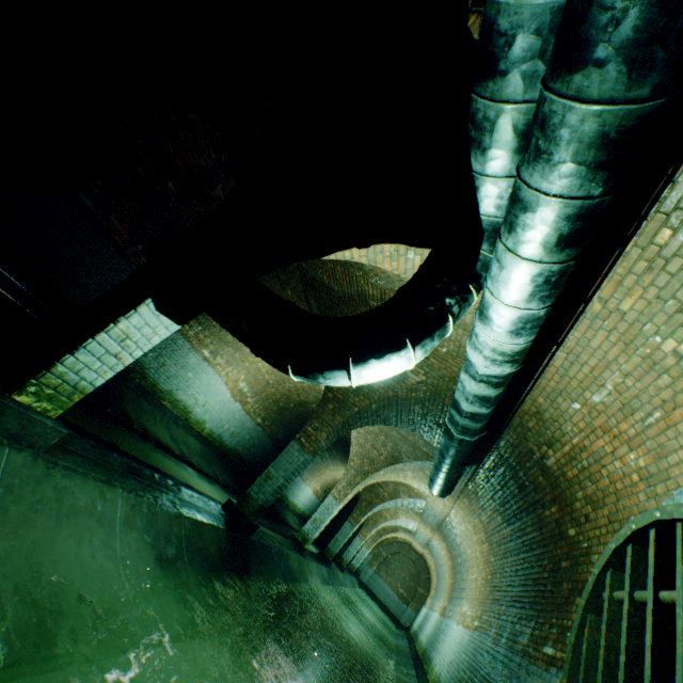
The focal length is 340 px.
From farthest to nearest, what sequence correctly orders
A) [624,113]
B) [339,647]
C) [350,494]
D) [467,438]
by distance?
1. [350,494]
2. [339,647]
3. [467,438]
4. [624,113]

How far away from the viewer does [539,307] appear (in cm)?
282

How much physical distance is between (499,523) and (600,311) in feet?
21.8

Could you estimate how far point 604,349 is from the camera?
356 cm

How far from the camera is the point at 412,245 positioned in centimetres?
399

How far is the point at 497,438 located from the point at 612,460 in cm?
259

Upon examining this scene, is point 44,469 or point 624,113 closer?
point 624,113

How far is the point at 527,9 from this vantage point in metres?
1.90

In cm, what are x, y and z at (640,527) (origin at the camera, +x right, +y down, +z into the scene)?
(228, 142, 260)

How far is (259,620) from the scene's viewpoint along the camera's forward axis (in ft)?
16.4

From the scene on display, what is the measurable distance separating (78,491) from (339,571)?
58.3ft

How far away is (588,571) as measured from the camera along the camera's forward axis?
4.32 meters

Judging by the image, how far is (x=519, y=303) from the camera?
9.28ft

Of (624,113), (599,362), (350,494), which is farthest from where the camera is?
(350,494)

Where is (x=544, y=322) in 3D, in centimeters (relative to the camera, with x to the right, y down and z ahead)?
(184, -17, 310)

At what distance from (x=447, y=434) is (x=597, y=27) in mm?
5116

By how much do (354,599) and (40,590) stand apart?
1855cm

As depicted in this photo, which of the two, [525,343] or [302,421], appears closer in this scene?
[525,343]

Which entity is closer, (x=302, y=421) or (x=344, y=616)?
(x=344, y=616)

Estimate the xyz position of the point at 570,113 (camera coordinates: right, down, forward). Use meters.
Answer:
(1.19, -1.19, 1.78)

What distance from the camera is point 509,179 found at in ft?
8.61

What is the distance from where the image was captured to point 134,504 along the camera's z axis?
3570 millimetres

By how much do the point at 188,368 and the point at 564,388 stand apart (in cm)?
935
